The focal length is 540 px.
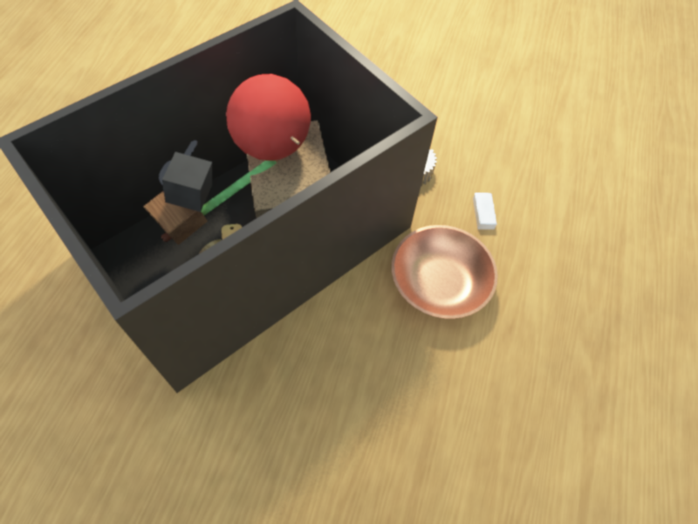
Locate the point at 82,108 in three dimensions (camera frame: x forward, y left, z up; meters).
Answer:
(0.450, 0.223, 0.128)

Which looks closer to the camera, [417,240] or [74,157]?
[74,157]

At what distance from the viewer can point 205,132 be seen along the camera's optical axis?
56.4 centimetres

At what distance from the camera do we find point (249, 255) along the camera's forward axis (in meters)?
0.413

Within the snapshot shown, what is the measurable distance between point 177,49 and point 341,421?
55.0 cm

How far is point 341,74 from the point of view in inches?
20.68

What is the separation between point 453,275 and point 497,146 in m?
0.201

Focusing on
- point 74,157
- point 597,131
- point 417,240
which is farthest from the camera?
point 597,131

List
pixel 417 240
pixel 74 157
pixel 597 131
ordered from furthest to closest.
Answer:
pixel 597 131
pixel 417 240
pixel 74 157

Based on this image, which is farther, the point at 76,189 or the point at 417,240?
the point at 417,240

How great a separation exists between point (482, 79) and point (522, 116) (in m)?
0.081

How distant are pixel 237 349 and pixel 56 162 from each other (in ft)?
0.767

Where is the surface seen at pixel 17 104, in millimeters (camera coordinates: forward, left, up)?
(677, 417, 198)

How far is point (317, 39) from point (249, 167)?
0.460ft

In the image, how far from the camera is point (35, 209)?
0.600 metres

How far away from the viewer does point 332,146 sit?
24.71 inches

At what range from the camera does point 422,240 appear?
0.580m

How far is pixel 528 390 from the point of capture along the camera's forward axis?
517 mm

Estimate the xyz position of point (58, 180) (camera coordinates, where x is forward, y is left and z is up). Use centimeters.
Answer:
(48.5, 26.2, 7.3)

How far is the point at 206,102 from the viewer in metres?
0.536

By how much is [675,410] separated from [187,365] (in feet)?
1.504

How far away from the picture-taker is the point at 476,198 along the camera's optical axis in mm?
614
